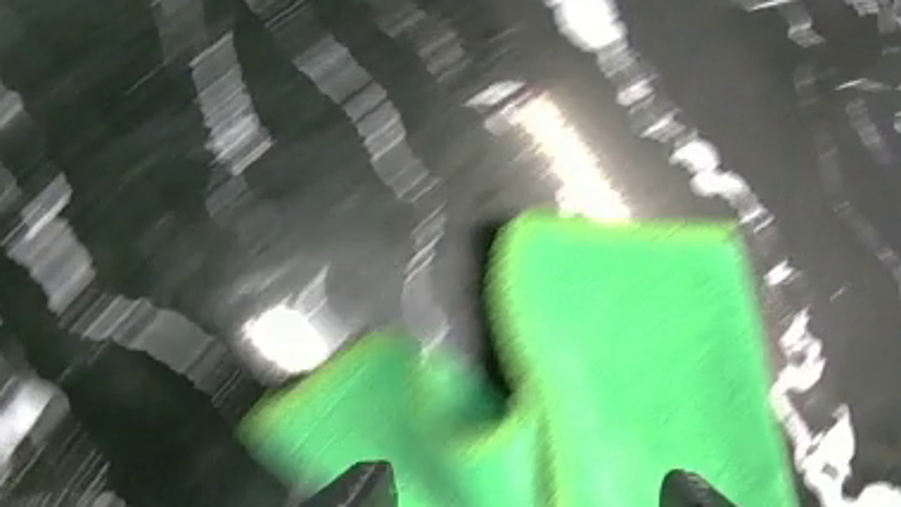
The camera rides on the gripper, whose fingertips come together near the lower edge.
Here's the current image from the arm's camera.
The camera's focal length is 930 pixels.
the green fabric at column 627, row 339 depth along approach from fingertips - 9 cm
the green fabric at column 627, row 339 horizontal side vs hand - right
